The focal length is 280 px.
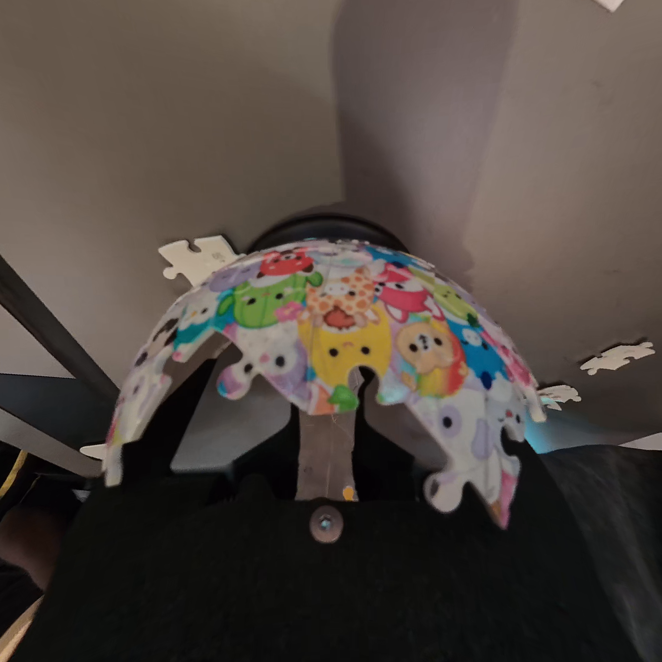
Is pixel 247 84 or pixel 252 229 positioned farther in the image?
pixel 252 229

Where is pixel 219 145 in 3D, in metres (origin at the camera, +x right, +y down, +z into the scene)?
(-0.038, -0.063, 0.094)

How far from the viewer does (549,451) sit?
37.4cm

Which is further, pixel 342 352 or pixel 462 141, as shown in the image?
pixel 462 141

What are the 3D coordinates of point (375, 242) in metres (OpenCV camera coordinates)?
(0.019, -0.037, 0.116)

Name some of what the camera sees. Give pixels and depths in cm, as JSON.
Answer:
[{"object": "black round stand", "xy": [322, 229], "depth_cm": 11.3}, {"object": "half-built puzzle ball", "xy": [343, 322], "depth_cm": 5.0}]

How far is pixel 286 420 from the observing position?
7.4 centimetres

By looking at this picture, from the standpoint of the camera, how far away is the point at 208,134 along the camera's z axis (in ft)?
0.30

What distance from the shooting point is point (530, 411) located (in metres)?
0.07

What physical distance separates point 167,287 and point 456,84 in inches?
5.70

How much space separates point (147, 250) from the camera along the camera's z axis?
0.13m

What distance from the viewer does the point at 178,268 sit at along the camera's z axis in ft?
0.43

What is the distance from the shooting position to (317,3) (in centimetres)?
7.0

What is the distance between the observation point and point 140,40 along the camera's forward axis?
7.5 cm

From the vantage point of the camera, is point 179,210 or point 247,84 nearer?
point 247,84

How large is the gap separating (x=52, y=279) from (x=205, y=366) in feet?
0.38

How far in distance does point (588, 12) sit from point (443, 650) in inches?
5.47

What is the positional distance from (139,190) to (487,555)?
0.15 m
